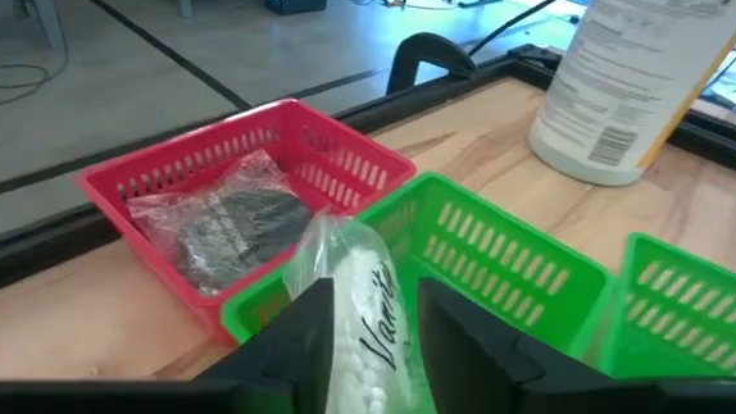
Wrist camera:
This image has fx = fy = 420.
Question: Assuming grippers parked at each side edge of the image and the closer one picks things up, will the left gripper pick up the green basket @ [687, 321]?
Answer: No.

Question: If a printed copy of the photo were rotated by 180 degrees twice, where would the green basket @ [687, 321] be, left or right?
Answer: Right.

